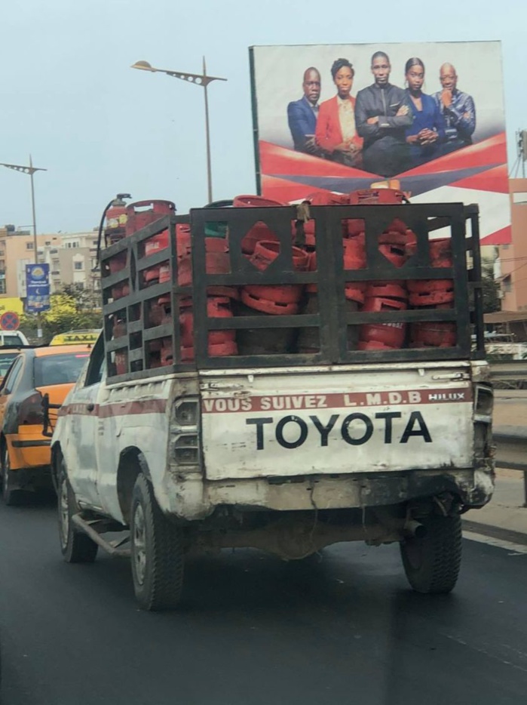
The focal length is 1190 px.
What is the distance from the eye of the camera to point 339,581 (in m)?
7.94

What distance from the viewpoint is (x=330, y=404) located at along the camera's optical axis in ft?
21.1

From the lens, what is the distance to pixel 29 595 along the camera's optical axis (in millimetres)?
7770

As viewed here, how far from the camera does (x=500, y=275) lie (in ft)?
232

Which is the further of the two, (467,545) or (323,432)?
(467,545)

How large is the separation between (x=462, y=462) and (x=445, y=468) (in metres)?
0.10

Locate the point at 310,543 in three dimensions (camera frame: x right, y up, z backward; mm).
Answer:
(275, -1126, -6992)

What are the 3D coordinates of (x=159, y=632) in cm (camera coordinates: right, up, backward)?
(-57, -153, -650)

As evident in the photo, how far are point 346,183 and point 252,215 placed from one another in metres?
18.7

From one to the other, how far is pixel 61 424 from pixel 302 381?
3.61 m

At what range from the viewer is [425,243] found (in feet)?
21.9

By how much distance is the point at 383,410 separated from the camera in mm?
6461

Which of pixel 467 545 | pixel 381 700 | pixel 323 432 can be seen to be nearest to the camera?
pixel 381 700

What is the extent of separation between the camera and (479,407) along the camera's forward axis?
21.7 feet

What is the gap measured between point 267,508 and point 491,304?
59619 mm

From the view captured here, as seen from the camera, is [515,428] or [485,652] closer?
[485,652]

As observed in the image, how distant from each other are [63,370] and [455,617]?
710 cm

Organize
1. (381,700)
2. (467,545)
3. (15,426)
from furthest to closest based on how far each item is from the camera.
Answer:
(15,426)
(467,545)
(381,700)

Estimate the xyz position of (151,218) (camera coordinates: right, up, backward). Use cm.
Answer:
(-72, 85, -758)

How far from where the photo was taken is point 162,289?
6.66 meters

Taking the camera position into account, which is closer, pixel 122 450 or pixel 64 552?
pixel 122 450

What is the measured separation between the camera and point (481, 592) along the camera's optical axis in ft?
24.2

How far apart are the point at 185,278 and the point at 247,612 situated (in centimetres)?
201
